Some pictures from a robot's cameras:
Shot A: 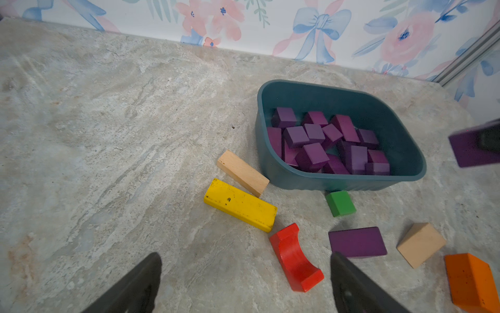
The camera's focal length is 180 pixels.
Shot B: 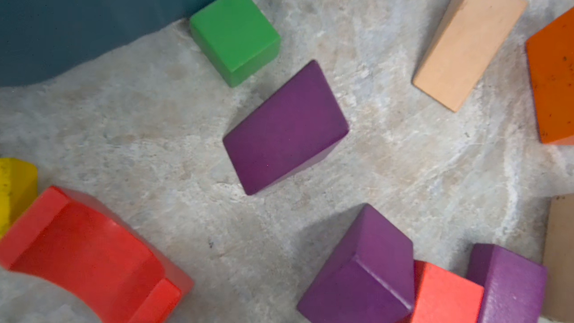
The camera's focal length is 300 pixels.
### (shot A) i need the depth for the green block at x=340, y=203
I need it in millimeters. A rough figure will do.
246mm

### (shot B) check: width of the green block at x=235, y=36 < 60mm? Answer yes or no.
Yes

